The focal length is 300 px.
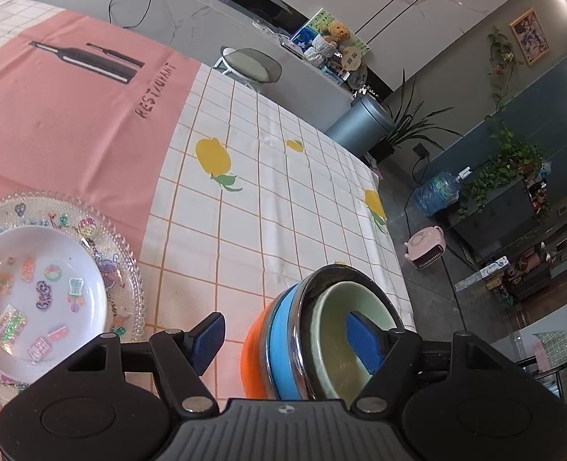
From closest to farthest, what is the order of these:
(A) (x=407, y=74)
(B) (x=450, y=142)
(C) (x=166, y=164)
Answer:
(C) (x=166, y=164) < (A) (x=407, y=74) < (B) (x=450, y=142)

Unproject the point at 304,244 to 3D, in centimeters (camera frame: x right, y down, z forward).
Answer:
(2.4, 1.6, 34.5)

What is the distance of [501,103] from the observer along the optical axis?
1667mm

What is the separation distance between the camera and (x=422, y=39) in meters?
1.384

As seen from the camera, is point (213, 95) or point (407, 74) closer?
point (213, 95)

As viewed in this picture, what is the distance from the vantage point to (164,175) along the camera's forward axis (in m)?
0.264

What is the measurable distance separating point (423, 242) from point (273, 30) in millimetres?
1430

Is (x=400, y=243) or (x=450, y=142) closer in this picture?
(x=400, y=243)

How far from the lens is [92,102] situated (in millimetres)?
246

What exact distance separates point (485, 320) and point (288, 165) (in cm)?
273.4

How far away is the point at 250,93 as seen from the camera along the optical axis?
0.488 meters

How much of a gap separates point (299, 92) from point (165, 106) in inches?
50.76

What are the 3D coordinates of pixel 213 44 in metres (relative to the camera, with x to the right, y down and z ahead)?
(-0.332, -0.895, 1.191)

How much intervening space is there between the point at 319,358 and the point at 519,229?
347.2cm

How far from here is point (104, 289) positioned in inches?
5.88

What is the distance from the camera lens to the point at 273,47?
124.4 centimetres

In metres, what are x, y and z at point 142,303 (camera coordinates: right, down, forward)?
(-0.091, 0.046, 0.171)

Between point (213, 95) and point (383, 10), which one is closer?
point (213, 95)

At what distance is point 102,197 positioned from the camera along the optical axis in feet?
0.683

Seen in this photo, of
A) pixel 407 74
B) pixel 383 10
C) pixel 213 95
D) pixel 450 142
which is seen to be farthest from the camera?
pixel 450 142

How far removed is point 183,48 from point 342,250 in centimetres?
133.3

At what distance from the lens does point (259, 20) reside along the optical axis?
4.307ft

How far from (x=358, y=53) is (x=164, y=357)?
179.2 cm
